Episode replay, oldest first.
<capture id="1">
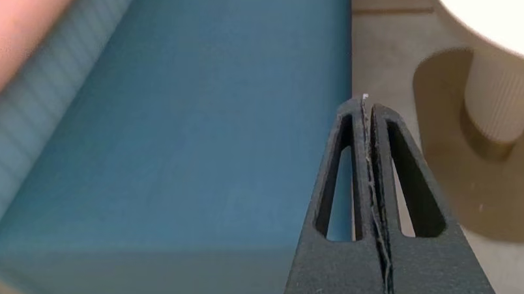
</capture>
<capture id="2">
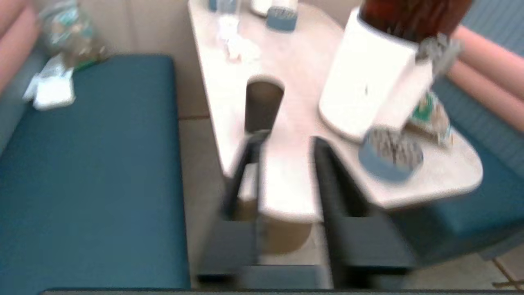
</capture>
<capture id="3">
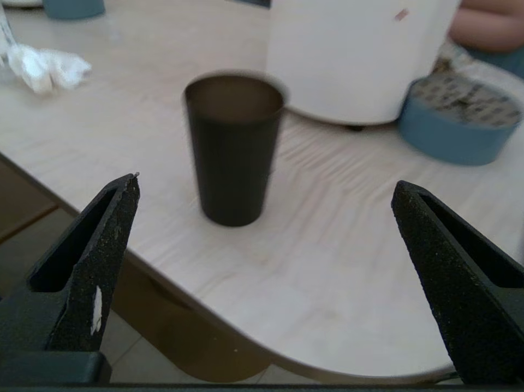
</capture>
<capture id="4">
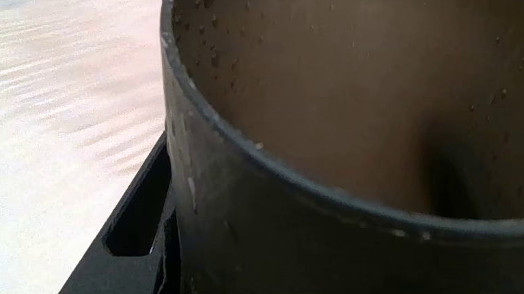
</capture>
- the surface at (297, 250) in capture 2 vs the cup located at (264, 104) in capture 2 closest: The cup located at (264, 104) in capture 2
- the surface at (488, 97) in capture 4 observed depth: 3.9 inches
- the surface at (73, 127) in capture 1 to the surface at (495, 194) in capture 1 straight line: 38.2 inches
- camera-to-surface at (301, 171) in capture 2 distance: 21.2 inches
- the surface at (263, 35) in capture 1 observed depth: 33.2 inches
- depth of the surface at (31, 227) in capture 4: 10.8 inches
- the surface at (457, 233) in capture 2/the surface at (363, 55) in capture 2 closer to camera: The surface at (363, 55) in capture 2
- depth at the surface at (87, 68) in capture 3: 21.5 inches
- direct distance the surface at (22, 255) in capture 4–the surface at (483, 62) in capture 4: 10.1 inches
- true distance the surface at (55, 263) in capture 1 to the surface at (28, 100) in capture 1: 10.2 inches
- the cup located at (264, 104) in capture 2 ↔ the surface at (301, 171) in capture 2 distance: 6.1 inches
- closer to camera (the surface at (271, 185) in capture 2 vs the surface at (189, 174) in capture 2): The surface at (271, 185) in capture 2
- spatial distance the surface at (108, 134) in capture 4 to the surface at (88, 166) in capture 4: 1.6 inches
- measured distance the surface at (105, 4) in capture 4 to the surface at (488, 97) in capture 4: 21.2 inches
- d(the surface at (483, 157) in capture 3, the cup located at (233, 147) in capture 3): 12.3 inches
